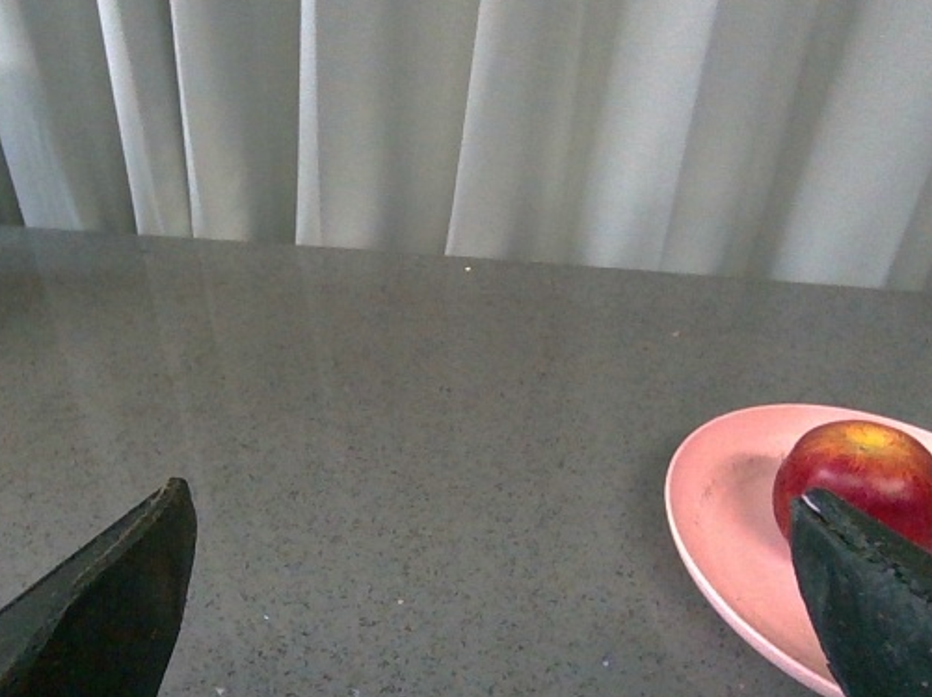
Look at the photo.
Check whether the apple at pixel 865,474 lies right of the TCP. Yes.
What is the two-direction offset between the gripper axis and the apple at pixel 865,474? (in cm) Right: 21.4 centimetres and down: 16.4 centimetres.
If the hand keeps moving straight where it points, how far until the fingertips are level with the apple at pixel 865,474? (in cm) 20.8 centimetres.
